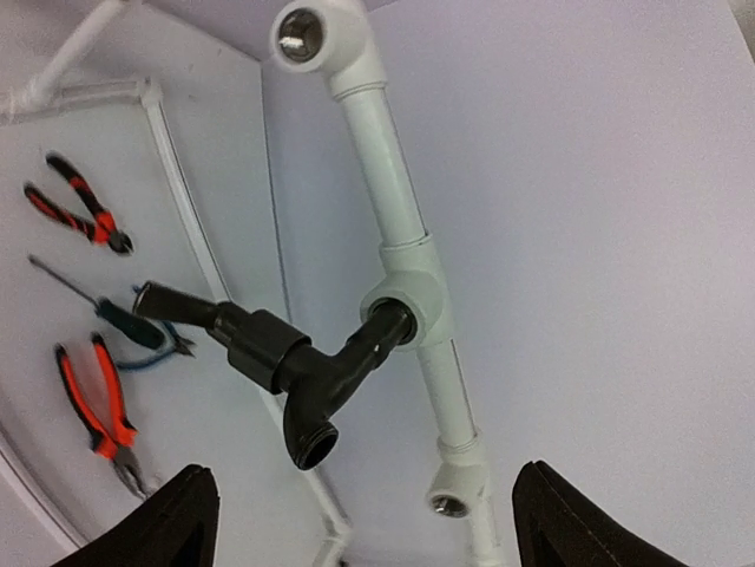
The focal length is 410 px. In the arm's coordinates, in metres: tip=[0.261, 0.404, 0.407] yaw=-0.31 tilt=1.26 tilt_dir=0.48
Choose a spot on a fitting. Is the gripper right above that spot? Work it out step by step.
Fitting: at (323, 36)
Going straight down, the gripper lands: left of the image
Offset right in the image ~ 0.012 m
Offset up in the image ~ 0.180 m
Image right, in the arm's axes = (cos(yaw), sin(yaw)) = (cos(-0.31), sin(-0.31)) = (0.952, -0.305)
Image up, in the arm's axes = (-sin(yaw), cos(yaw)) = (0.305, 0.952)
Move = offset right * image right + offset up * image up = 0.012 * (0.952, -0.305) + 0.180 * (0.305, 0.952) = (0.066, 0.168) m
Goal = tip + move = (0.261, 0.404) + (0.066, 0.168) = (0.327, 0.572) m
Distance to move = sqrt(0.066**2 + 0.168**2) = 0.180 m
Lined up (within 0.02 m)? 0.180 >= 0.02, so no
